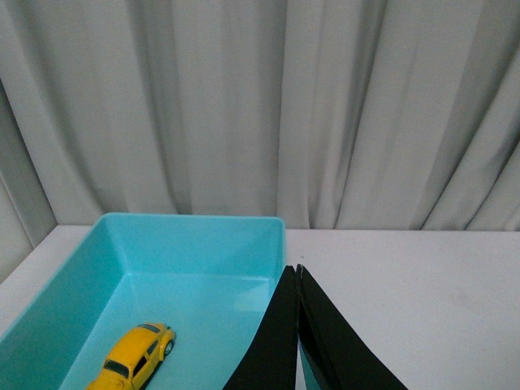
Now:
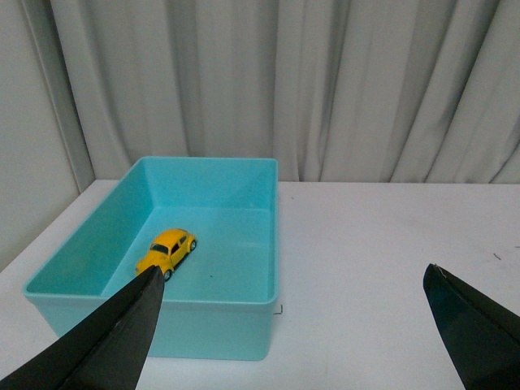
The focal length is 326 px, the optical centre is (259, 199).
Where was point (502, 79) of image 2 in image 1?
out of view
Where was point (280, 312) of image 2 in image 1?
hidden
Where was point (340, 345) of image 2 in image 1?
hidden
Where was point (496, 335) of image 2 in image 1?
on the gripper
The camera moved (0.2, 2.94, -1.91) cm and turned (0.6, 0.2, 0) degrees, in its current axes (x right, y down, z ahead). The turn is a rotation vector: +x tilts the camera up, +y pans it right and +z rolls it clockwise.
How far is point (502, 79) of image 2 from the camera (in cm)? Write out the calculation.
Same point in image 1: out of view, so can't triangulate
Estimated depth ≈ 54.8 cm
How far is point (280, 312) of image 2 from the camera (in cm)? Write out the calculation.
Same point in image 1: hidden, so can't triangulate
Estimated depth ≈ 40.5 cm
